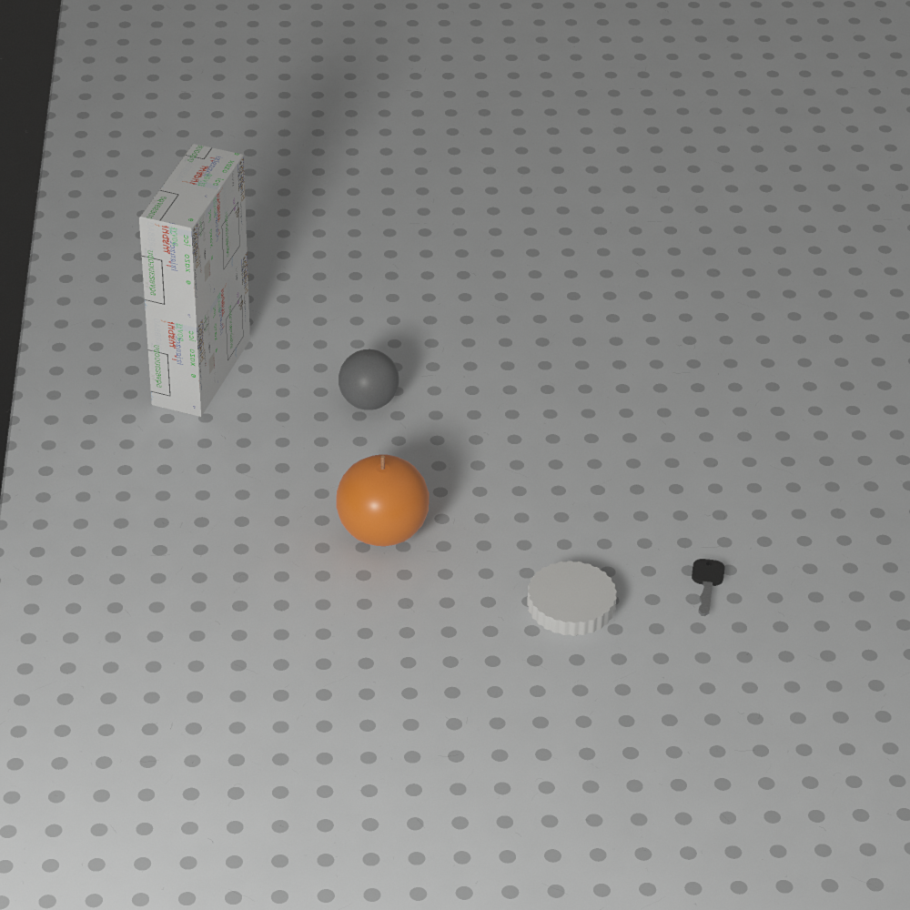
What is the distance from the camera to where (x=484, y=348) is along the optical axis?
6.451ft

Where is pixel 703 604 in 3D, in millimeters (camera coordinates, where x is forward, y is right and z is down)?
(1767, 163, 98)

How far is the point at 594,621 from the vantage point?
68.62 inches

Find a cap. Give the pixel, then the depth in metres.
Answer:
[571,598], 1.756 metres

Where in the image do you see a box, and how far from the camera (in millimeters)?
[196,278], 1825 millimeters

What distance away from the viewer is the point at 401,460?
5.883 feet

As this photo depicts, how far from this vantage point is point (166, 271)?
5.987 feet

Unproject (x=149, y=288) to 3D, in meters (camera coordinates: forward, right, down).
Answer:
(1.840, -0.208, -0.113)

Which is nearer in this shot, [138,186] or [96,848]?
[96,848]

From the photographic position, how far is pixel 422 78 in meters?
2.23

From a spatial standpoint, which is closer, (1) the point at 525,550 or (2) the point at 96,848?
(2) the point at 96,848

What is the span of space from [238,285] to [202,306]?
0.228 feet

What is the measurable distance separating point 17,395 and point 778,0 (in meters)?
0.80

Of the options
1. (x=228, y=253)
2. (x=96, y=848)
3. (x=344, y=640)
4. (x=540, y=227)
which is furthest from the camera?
(x=540, y=227)

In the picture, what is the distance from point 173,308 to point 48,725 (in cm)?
32.1

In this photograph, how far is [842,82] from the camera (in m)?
2.24

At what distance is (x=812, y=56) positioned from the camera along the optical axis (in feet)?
7.44

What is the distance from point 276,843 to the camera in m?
1.61

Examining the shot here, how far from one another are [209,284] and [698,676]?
0.43 metres
